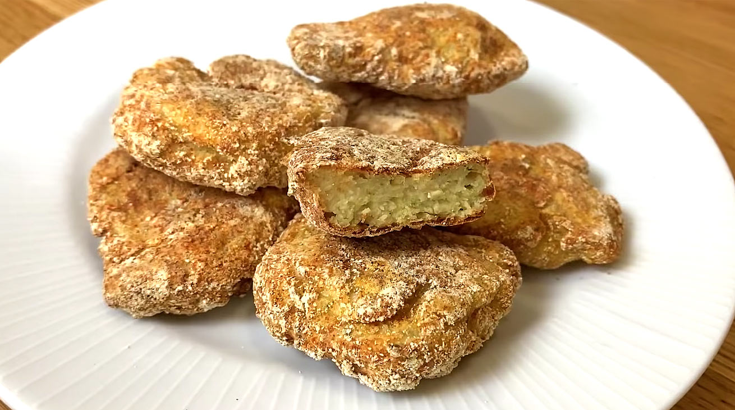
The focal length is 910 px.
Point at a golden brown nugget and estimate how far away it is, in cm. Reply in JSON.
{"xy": [385, 299], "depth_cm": 21.6}
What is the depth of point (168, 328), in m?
0.233
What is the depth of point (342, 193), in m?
0.215
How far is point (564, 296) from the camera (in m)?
0.245
